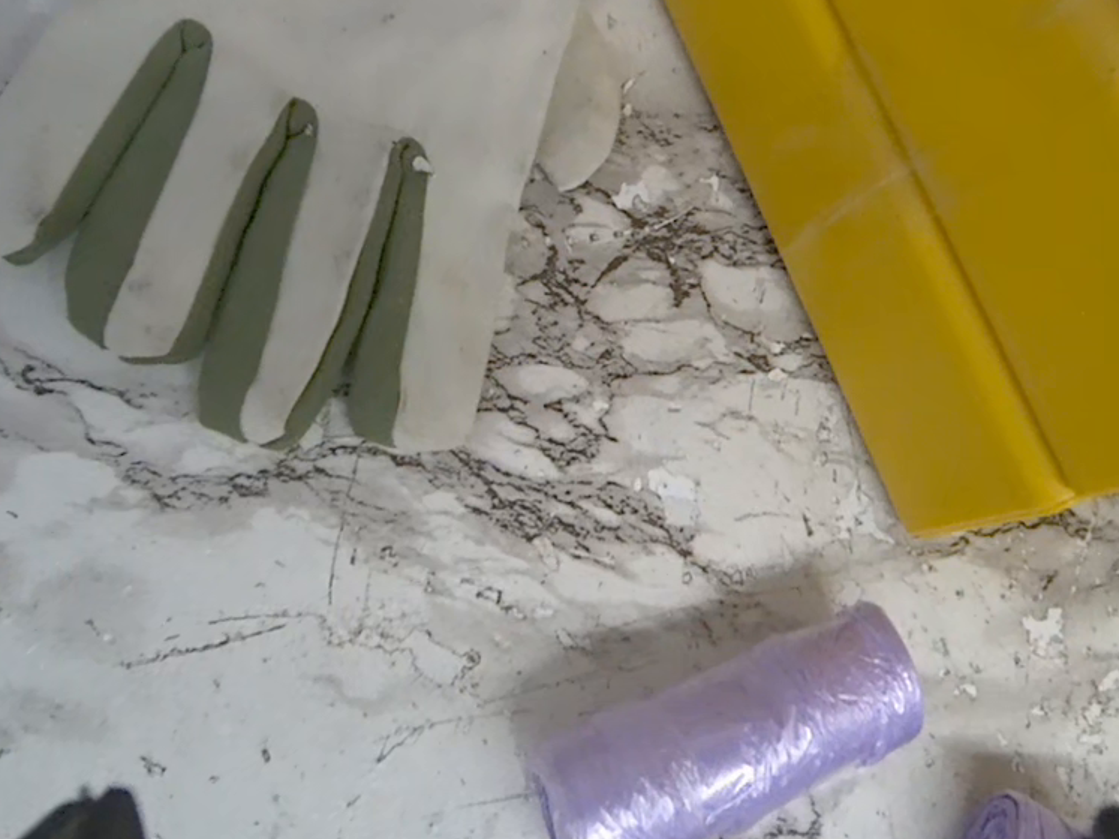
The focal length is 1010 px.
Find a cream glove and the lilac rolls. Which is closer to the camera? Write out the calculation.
Cream glove: at (337, 26), depth ≈ 30.7 cm
Lilac rolls: at (728, 745), depth ≈ 24.7 cm
Depths: 24.7 < 30.7
Answer: lilac rolls
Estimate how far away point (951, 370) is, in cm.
25.8
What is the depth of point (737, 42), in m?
0.306
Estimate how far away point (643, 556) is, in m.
0.289
